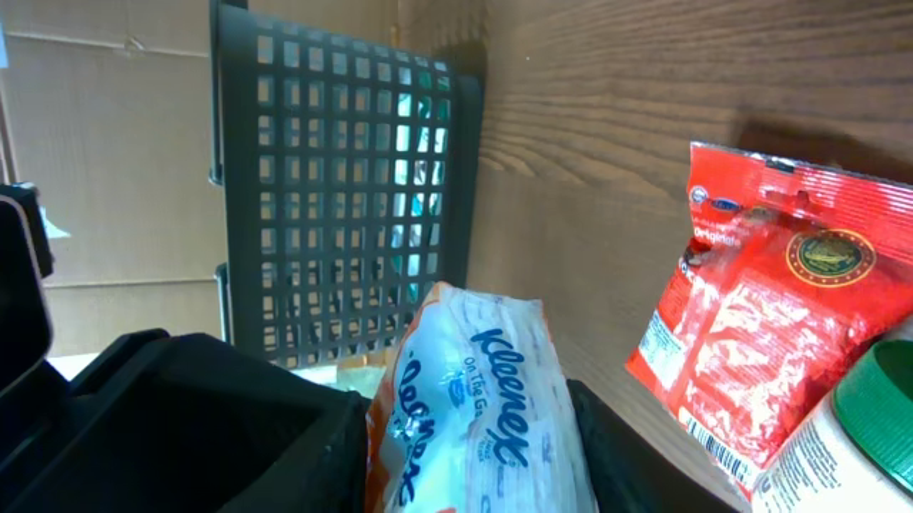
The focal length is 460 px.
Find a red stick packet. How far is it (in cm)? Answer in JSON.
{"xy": [791, 285], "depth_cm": 19.5}
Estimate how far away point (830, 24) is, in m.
0.21
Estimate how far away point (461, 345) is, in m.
0.08
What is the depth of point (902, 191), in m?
0.17
